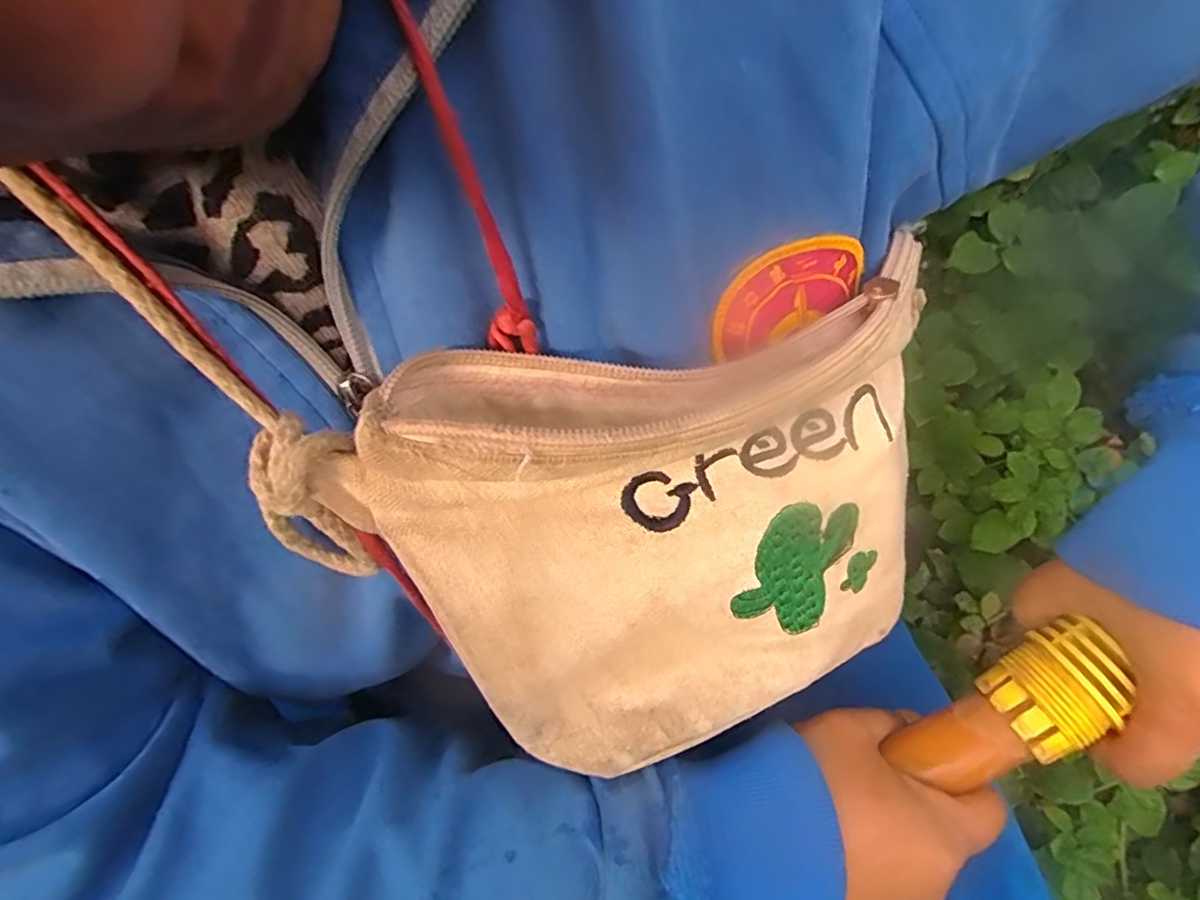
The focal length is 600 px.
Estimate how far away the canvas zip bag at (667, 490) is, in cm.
17.6
